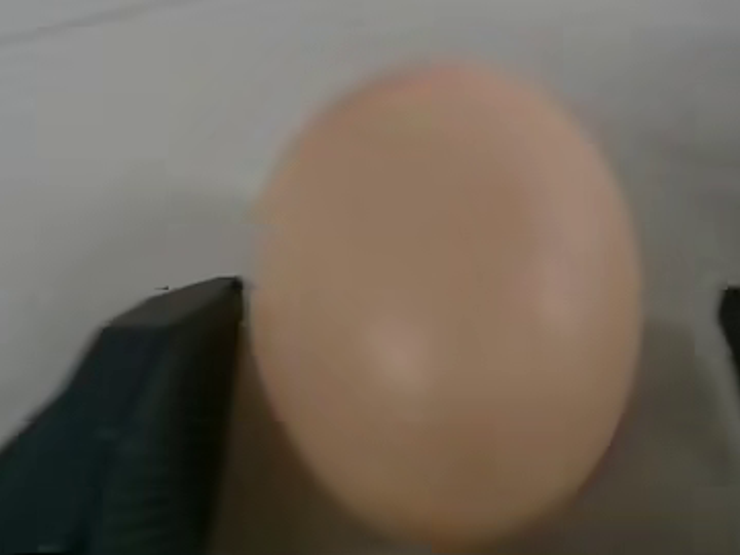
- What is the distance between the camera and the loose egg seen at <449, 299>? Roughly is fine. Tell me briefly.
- Roughly 0.07 metres from the viewpoint.
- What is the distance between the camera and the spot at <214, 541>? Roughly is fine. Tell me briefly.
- Roughly 0.08 metres from the viewpoint.
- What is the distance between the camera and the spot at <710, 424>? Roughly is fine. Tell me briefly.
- Roughly 0.09 metres from the viewpoint.
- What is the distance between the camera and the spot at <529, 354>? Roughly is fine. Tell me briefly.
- Roughly 0.07 metres from the viewpoint.
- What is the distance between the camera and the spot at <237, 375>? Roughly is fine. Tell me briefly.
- Roughly 0.10 metres from the viewpoint.
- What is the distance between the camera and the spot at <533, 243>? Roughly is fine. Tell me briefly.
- Roughly 0.07 metres from the viewpoint.
